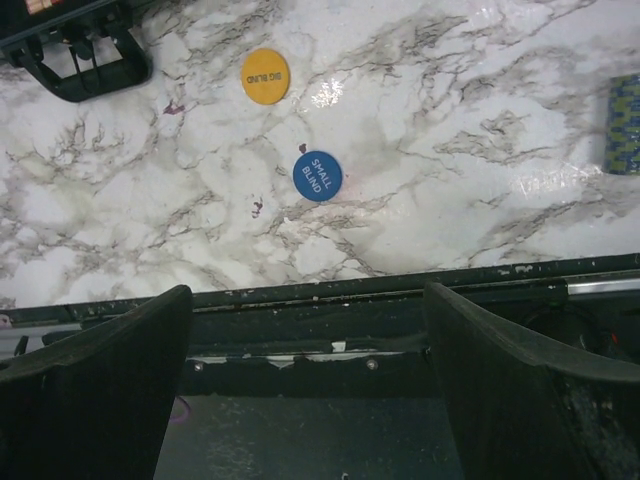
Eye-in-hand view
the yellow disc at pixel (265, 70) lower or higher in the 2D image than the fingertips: higher
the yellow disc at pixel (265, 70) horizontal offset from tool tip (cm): left 4.6
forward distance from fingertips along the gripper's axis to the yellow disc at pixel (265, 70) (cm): 27.0
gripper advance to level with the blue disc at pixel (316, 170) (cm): 21.4
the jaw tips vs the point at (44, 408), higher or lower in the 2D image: higher
